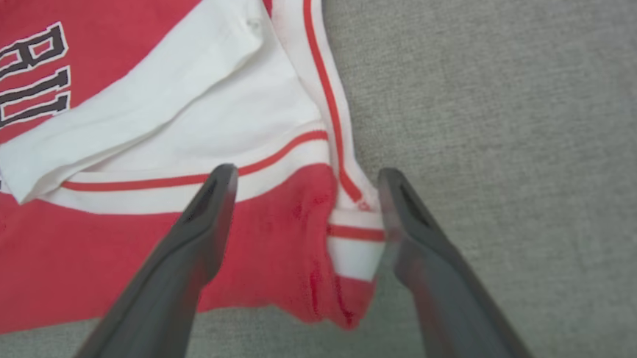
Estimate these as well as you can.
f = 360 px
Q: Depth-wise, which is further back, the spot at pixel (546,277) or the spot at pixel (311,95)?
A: spot at pixel (311,95)
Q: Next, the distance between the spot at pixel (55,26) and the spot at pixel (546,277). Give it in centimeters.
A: 26
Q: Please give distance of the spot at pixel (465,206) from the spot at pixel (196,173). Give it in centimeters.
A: 11
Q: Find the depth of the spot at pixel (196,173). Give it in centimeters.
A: 15
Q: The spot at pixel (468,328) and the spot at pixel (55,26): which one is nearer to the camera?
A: spot at pixel (468,328)
